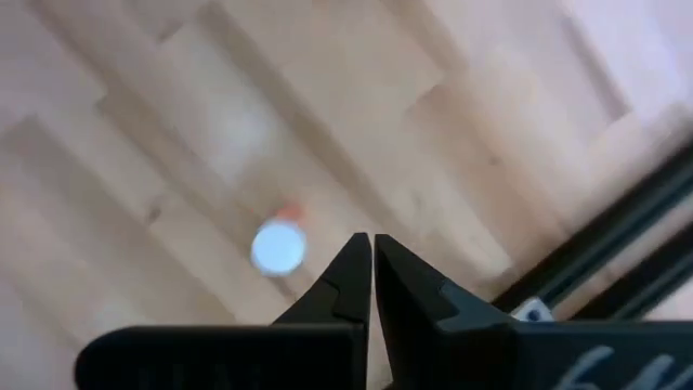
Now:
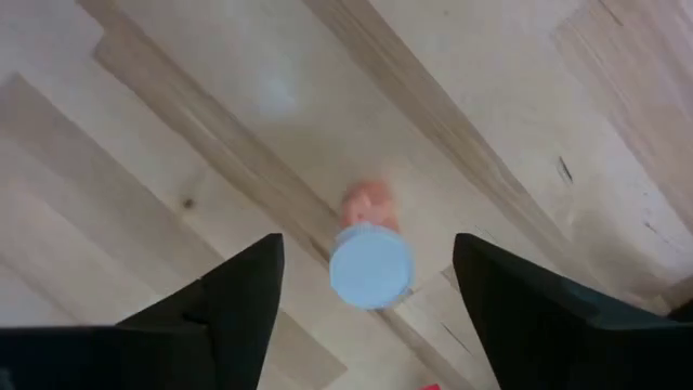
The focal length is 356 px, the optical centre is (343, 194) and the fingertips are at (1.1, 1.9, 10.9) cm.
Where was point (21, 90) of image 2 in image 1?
[33, 127]
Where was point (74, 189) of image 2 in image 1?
[62, 202]
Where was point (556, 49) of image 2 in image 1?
[411, 120]
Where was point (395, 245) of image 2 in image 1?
[299, 239]
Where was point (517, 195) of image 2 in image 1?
[387, 216]
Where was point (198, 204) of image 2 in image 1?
[163, 213]
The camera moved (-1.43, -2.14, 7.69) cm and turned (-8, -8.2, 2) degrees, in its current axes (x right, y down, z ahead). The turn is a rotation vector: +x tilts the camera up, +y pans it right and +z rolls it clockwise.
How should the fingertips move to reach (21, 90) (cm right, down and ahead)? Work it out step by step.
Match in image 1: (33, 127)
Lens distortion: small
Without the rotation = (33, 127) rotated by (8, 8.2, -2) degrees = (102, 93)
Shift in x = 102 - 21 = 81 px
Pixels from centre = 102 - 343 = -241 px
Depth = (focal length * move right - pixels from centre * move ahead) / shift = (356 * (-1.43) - (-241) * 7.69) / 81 = (-509.08 - (-1853.29)) / 81 = 1344.21 / 81 = 16.6 cm
Right of the camera: about -15.3 cm
Down from the camera: about -4.9 cm
Offset = (right, down, depth) - fingertips = (-15.3, -4.9, 16.6) - (1.1, 1.9, 10.9) = (-16.4, -6.8, 5.7) cm
Would closing now pinch that exact spot? no
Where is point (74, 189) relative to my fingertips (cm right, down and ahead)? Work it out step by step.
Match in image 1: (62, 202)
Lens distortion: small
Without the rotation = (62, 202) rotated by (8, 8.2, -2) degrees = (135, 162)
Shift in x = 135 - 74 = 61 px
Pixels from centre = 135 - 343 = -208 px
Depth = (focal length * move right - pixels from centre * move ahead) / shift = (356 * (-1.43) - (-208) * 7.69) / 61 = (-509.08 - (-1599.52)) / 61 = 1090.44 / 61 = 17.9 cm
Right of the camera: about -13.8 cm
Down from the camera: about -0.3 cm
Offset = (right, down, depth) - fingertips = (-13.8, -0.3, 17.9) - (1.1, 1.9, 10.9) = (-14.9, -2.2, 7.0) cm
Would closing now pinch that exact spot? no
